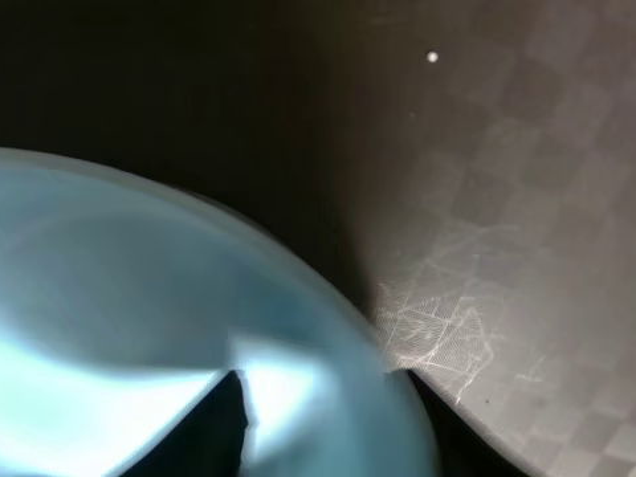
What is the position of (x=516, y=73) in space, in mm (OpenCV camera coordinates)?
(43, -36, 93)

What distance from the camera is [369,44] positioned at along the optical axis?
0.293 feet

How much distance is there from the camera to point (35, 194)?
0.09m

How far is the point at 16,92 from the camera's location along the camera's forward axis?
8.8cm

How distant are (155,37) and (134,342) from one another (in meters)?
0.07

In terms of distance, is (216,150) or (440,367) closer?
(216,150)

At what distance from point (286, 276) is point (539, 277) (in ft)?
0.21

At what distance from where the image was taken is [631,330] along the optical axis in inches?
4.50

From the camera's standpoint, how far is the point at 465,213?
10.2 cm

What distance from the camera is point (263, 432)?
0.352 feet

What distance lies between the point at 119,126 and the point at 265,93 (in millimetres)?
32

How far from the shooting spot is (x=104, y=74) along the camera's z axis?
0.09 metres

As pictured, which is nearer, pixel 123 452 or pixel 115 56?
pixel 115 56

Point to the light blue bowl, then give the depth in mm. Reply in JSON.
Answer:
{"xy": [88, 305], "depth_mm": 97}

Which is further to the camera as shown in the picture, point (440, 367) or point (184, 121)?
point (440, 367)

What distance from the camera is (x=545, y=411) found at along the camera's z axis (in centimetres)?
12.1

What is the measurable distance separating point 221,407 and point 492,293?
7.2cm

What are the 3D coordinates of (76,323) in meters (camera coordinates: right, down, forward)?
(-0.056, 0.020, 0.099)
